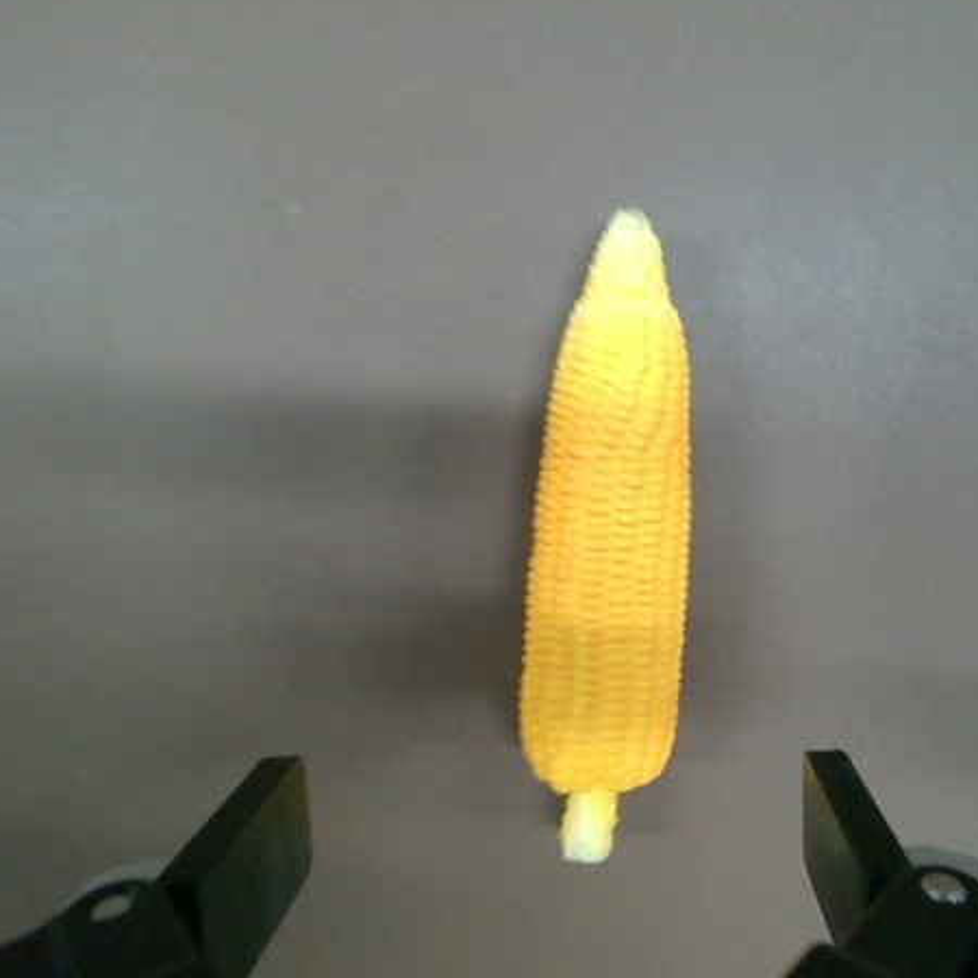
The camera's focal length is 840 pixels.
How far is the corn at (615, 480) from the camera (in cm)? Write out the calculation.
Actual span ≈ 19.4 cm
Opposite edges: (588, 862), (634, 212)
Span in the image = √((634 − 588)² + (862 − 212)²) = 652 px
Distance = focal length × actual span / span in the image = 840 × 19.4 / 652 = 25.0 cm
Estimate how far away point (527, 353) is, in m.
0.267
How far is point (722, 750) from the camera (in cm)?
28.2
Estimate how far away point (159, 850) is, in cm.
28.6
